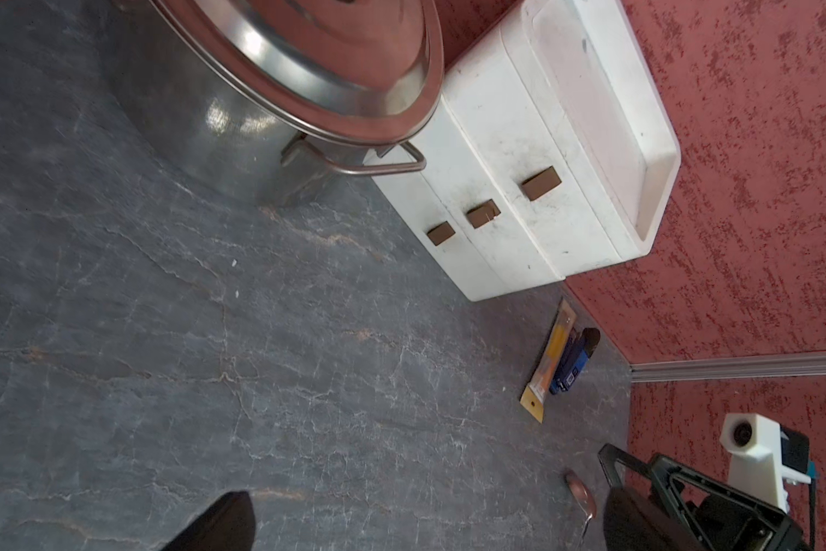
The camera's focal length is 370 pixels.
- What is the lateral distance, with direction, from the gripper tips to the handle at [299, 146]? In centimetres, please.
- Roughly 10 centimetres to the left for the handle at [299, 146].
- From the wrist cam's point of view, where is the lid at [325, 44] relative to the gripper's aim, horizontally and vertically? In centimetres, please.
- It needs 7 centimetres to the left and 12 centimetres up.
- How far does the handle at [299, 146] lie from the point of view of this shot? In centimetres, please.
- Around 27 centimetres.
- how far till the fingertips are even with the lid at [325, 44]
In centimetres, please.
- 24 centimetres forward.
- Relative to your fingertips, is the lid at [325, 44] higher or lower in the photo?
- The lid at [325, 44] is higher in the photo.
